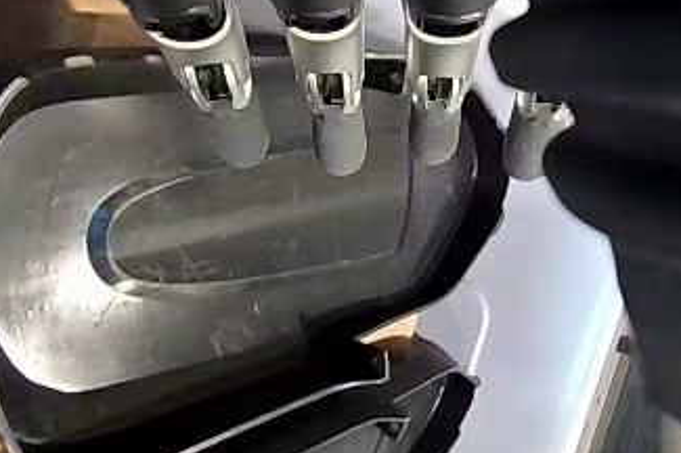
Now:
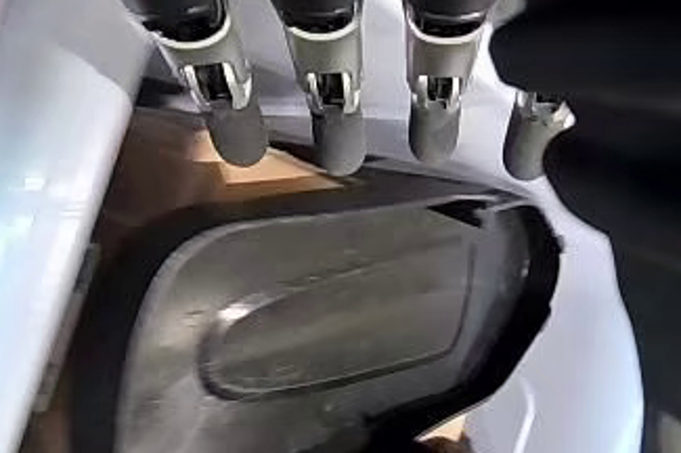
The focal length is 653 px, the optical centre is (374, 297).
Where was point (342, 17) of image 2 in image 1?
on the gripper
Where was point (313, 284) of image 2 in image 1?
[226, 170]
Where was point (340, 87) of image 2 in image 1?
on the gripper
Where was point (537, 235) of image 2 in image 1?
[489, 130]
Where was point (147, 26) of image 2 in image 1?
on the gripper
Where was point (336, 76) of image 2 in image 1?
on the gripper
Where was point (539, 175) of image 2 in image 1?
on the gripper
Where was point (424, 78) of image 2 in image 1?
on the gripper
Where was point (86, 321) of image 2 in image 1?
out of view
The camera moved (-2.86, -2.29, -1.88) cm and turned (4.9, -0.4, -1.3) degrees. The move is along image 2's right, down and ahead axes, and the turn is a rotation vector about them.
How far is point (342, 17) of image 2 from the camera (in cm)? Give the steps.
Match in image 1: it moves with the camera, so can't triangulate
Depth ≈ 12.9 cm
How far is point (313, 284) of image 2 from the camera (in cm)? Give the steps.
Match in image 1: (226, 170)
Lens distortion: small
Without the rotation = (226, 170) rotated by (-4.9, 0.4, 1.3) degrees = (235, 224)
Parallax in x = 235 - 313 = -78 px
Pixels from centre = 235 - 374 = -139 px
Depth = (focal length × move right - pixels from centre × move ahead) / parallax = (653 × (-2.86) - (-139) × (-1.88)) / (-78) = (-1867.58 - 261.32) / (-78) = -2128.9 / (-78) = 27.3 cm
